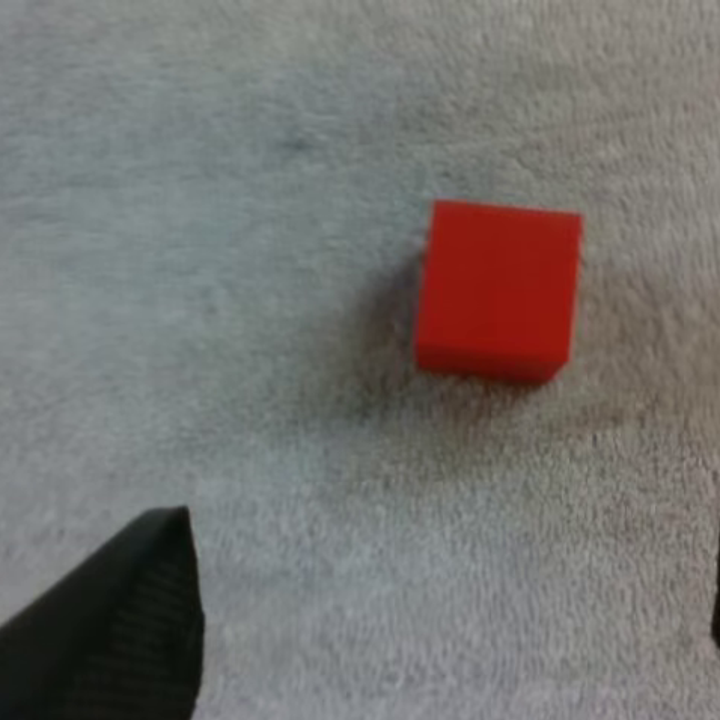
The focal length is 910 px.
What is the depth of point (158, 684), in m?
0.096
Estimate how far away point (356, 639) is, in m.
0.261
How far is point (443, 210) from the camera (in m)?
0.242
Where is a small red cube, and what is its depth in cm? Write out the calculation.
Pixel: (500, 264)
Edges: (424, 284), (573, 300)
Apparent span = √((573 - 424)² + (300 - 284)²) = 150 px
Real span ≈ 3.9 cm
Distance = focal length · real span / apparent span = 910 · 3.9 / 150 = 23.7 cm
